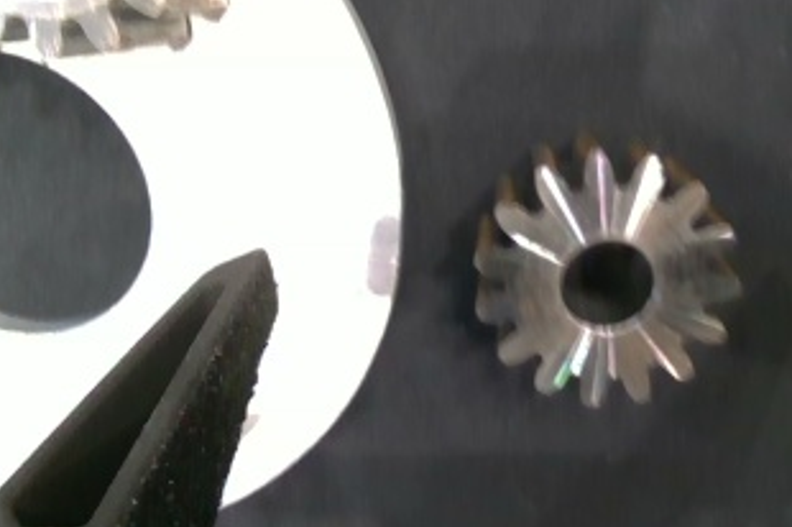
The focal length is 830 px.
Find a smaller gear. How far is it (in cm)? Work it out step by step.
Pixel: (606, 272)
Opposite edges: (476, 250), (727, 300)
Apparent size = √((727 − 476)² + (300 − 250)²) = 256 px
True size ≈ 4.1 cm
Distance from the camera = focal length × true size / apparent size = 830 × 4.1 / 256 = 13.3 cm
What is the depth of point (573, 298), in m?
0.135
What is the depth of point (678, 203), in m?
0.128
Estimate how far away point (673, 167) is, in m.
0.143
